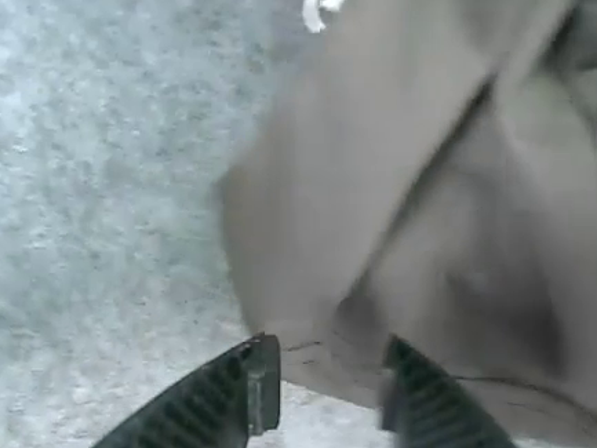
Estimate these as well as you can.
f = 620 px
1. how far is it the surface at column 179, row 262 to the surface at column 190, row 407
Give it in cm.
7.3 centimeters
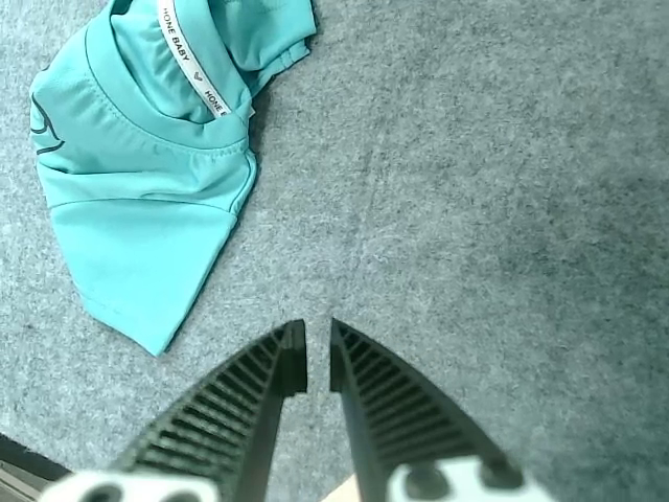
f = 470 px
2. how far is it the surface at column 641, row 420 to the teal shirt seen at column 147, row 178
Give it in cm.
30.0 centimeters
